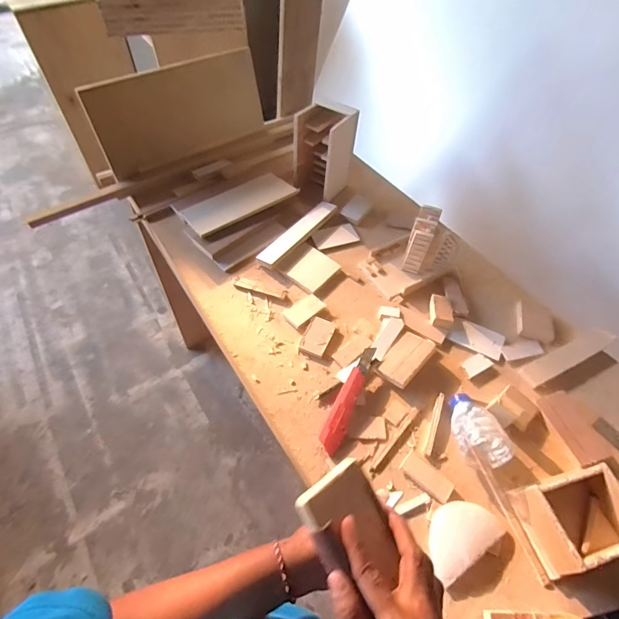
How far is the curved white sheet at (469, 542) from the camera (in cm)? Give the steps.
Endpoints: (434, 574), (495, 515)
Physical span ≈ 10.7 cm
Span in pixels = sqrt((495 - 434)^2 + (574 - 515)^2) = 85 px
Focal length ≈ 390 px
Distance from the camera = focal length * physical span / span in pixels = 390 * 10.7 / 85 = 49.1 cm
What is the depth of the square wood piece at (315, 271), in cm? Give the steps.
Endpoints: (293, 255), (328, 282)
Physical span ≈ 8.5 cm
Span in pixels = sqrt((328 - 293)^2 + (282 - 255)^2) = 44 px
Distance from the camera = focal length * physical span / span in pixels = 390 * 8.5 / 44 = 75.3 cm
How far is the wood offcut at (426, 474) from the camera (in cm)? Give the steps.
Endpoints: (403, 460), (451, 497)
Physical span ≈ 8.5 cm
Span in pixels = sqrt((451 - 403)^2 + (497 - 460)^2) = 61 px
Distance from the camera = focal length * physical span / span in pixels = 390 * 8.5 / 61 = 54.3 cm
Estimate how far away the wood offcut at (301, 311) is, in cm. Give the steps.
Endpoints: (288, 322), (318, 298)
Physical span ≈ 6.9 cm
Span in pixels = sqrt((318 - 288)^2 + (322 - 298)^2) = 38 px
Distance from the camera = focal length * physical span / span in pixels = 390 * 6.9 / 38 = 70.8 cm
